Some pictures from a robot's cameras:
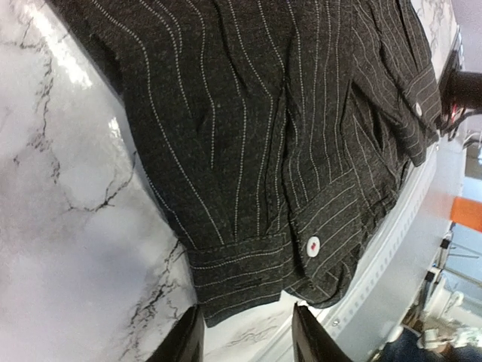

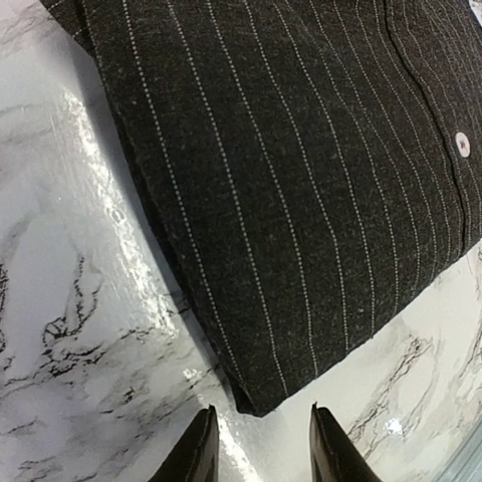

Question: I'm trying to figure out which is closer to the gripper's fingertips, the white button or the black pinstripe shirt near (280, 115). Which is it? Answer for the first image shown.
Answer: the white button

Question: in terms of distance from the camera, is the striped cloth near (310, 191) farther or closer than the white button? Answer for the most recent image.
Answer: closer

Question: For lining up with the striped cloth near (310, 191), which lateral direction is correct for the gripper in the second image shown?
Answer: right

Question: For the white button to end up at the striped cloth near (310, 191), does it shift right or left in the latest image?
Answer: left

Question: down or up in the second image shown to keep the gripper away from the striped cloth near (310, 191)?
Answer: down

